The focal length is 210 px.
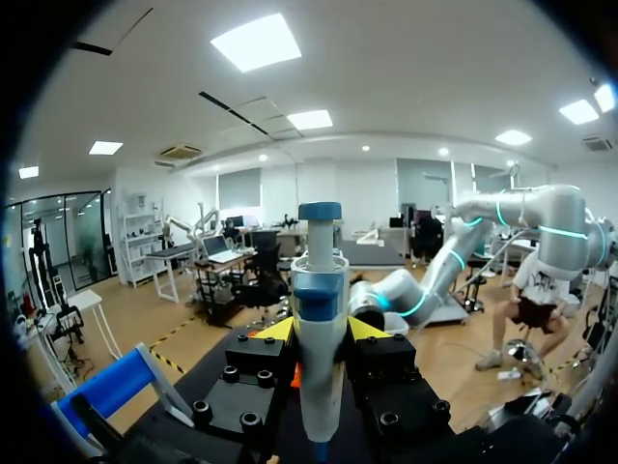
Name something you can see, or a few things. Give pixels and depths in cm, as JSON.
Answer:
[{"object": "pipette", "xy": [319, 338], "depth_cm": 7.9}]

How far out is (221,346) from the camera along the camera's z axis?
65.1 centimetres

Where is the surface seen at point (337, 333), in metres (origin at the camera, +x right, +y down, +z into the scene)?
(0.008, 0.039, 0.081)

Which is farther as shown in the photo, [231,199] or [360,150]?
[231,199]

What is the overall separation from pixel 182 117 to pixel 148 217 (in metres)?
2.888

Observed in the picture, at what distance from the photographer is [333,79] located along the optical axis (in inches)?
65.26

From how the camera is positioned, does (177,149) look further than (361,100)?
Yes

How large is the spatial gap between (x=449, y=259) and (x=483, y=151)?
4438 mm

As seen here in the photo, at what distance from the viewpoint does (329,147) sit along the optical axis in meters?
3.977

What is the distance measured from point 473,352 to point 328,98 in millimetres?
3178

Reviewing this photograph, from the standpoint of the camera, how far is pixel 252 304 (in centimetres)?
167.8

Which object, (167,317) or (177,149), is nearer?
(167,317)

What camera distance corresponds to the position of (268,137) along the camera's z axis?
3422 millimetres

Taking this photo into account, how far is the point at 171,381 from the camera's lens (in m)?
1.058

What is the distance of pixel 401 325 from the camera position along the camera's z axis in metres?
1.602

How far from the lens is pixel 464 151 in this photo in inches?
131.19

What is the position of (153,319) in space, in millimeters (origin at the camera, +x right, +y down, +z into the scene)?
(-2207, 1035, 1925)

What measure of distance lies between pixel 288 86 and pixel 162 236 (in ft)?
14.070
